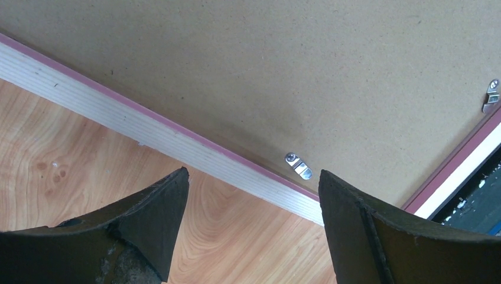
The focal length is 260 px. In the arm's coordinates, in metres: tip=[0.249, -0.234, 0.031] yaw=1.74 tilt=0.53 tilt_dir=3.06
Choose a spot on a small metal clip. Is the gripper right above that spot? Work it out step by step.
Small metal clip: at (293, 160)
Spot straight below the gripper: (249, 163)
Gap right in the image ≈ 0.032 m
Gap up in the image ≈ -0.003 m
Image right, in the arm's axes = (cos(yaw), sin(yaw)) = (cos(1.74), sin(1.74)) = (-0.168, 0.986)
Image up, in the arm's axes = (-sin(yaw), cos(yaw)) = (-0.986, -0.168)
Move = gap right × image right + gap up × image up = 0.032 × (-0.168, 0.986) + (-0.003) × (-0.986, -0.168) = (-0.002, 0.032) m
Target = tip + move = (0.249, -0.234) + (-0.002, 0.032) = (0.247, -0.202) m
Distance to move = √((-0.002)² + 0.032²) = 0.032 m
Lined up (within 0.02 m)? 0.032 ≥ 0.02, so no
